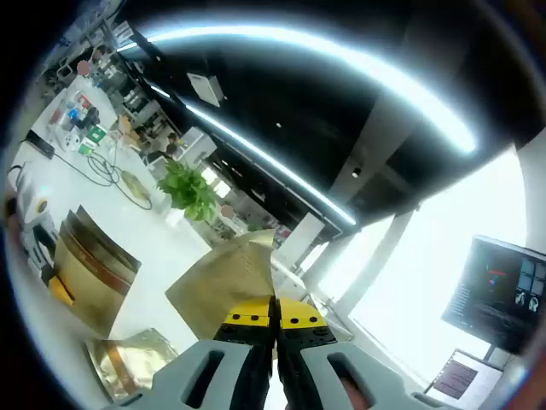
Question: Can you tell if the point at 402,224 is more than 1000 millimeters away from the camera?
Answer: yes

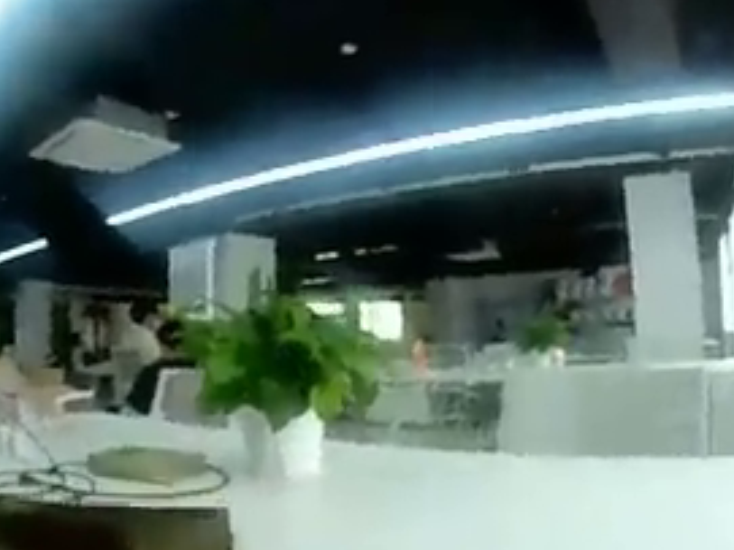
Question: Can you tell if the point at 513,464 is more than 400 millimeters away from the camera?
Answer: yes

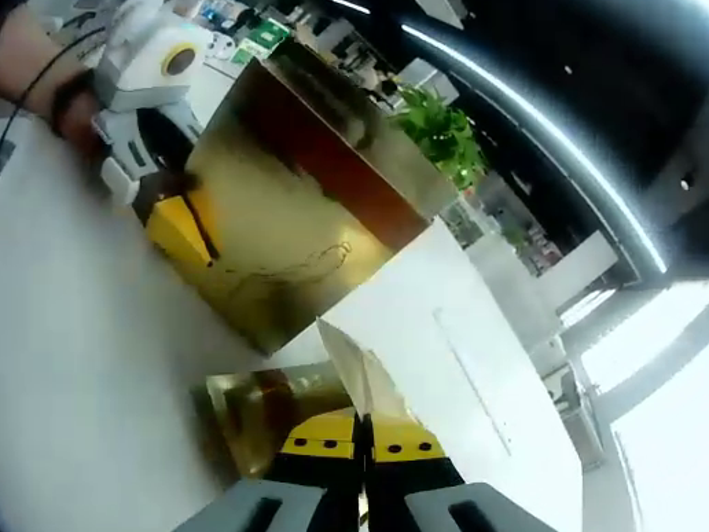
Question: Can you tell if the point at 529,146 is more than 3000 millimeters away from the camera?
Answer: yes

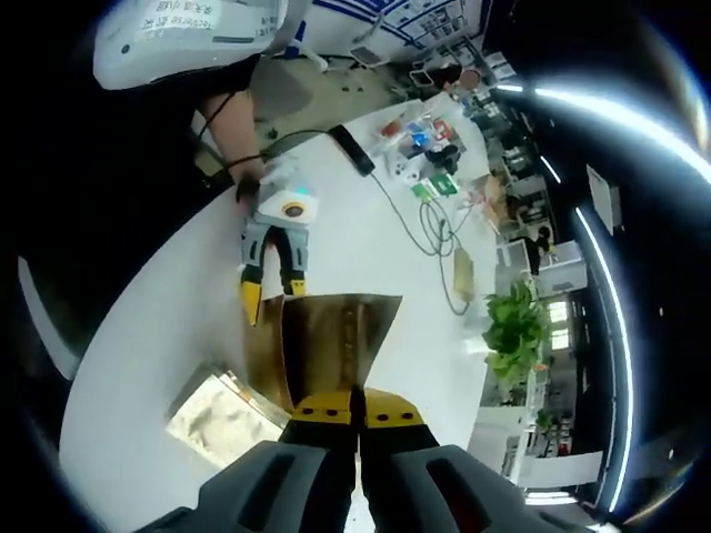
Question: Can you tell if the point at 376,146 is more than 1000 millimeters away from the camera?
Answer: no

